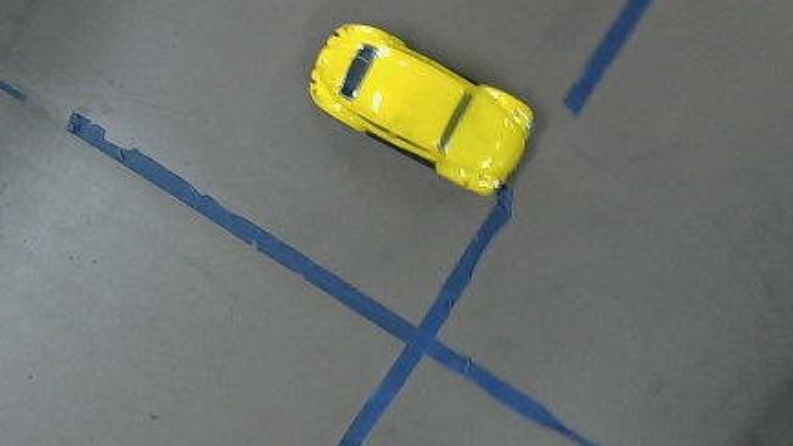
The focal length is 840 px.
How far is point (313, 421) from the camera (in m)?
0.44
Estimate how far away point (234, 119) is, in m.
0.42
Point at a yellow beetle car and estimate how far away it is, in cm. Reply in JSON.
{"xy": [384, 90], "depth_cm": 38.5}
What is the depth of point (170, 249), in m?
0.43
